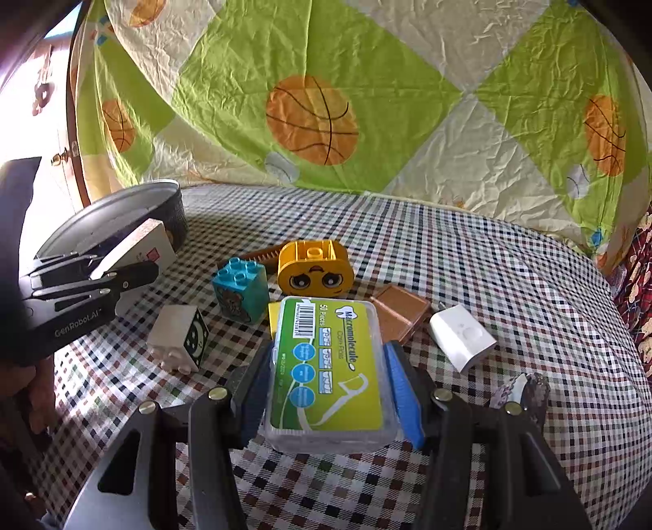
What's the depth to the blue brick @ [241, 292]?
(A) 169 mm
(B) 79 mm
A
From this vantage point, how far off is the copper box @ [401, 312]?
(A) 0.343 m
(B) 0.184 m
B
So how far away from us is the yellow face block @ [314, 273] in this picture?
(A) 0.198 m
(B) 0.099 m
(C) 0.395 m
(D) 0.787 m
A
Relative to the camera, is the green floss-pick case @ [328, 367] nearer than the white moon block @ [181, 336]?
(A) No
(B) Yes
B
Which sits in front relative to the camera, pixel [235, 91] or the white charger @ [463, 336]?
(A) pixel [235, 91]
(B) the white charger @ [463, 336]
B
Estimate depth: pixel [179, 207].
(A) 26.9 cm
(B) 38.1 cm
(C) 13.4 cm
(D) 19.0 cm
A
